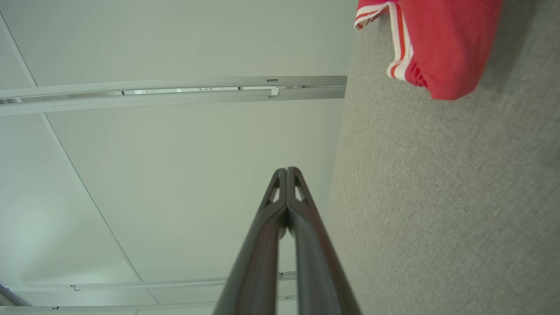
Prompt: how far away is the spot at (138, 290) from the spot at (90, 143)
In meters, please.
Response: 0.884 m

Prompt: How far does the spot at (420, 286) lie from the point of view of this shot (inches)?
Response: 7.2 in

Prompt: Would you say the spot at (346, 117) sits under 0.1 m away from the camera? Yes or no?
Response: No

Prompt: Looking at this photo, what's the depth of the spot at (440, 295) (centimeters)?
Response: 16.1 cm

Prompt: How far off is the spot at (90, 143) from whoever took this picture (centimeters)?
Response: 68.4 cm

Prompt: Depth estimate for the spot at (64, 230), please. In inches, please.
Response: 34.5 in

